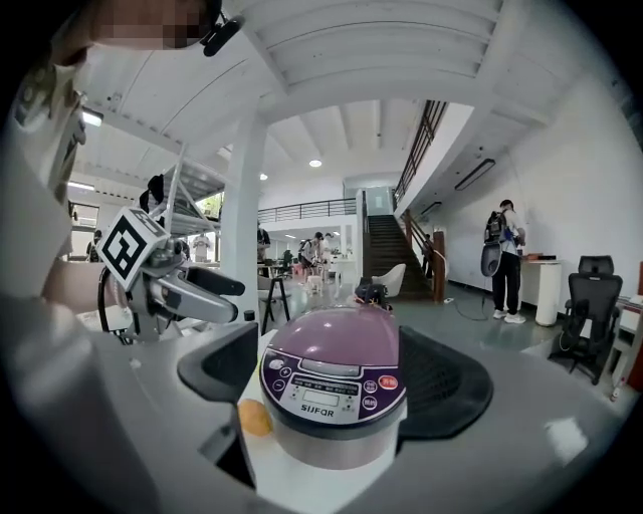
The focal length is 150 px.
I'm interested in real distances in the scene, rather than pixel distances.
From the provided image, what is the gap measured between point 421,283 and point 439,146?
8.491 ft

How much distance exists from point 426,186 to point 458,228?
1.41 meters

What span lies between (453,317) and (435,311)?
329 millimetres

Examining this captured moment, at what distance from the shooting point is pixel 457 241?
10.108ft

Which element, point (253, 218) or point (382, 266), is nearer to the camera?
point (253, 218)

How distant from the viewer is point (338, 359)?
0.18 meters

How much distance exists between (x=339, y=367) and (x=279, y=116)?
6.488 ft

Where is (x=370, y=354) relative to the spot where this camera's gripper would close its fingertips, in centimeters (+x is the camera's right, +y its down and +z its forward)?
(6.9, 9.0, 7.7)

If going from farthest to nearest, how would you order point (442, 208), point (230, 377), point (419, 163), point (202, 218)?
point (442, 208) → point (419, 163) → point (202, 218) → point (230, 377)

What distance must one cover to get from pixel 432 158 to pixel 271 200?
6092mm

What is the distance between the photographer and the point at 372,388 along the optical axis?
0.445ft

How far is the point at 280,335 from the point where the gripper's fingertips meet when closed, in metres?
0.18

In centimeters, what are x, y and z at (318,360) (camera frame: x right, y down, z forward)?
(-1.0, 14.8, 18.1)

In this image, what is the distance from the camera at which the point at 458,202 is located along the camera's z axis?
277.6 centimetres

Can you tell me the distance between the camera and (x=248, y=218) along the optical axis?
120.2 cm

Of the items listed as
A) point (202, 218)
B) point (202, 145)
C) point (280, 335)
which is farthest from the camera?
point (202, 145)

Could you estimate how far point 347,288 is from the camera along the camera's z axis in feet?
11.09

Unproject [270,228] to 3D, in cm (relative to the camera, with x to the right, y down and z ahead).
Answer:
(-244.9, -109.3, 643.0)

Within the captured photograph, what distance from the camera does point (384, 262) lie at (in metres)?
3.61

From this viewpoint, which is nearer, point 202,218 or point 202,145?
point 202,218

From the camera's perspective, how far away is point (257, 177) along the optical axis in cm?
128.5

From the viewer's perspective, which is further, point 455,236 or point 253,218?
point 455,236

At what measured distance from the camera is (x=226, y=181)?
1.14m

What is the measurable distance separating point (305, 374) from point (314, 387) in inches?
0.83

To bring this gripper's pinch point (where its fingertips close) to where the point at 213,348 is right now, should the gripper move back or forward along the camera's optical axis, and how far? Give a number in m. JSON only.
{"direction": "back", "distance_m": 0.062}

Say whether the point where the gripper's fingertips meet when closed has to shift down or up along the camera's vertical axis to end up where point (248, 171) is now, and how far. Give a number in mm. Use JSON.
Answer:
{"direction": "up", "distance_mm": 787}

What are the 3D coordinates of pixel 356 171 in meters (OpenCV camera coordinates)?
(1.148, -3.114, 5.276)
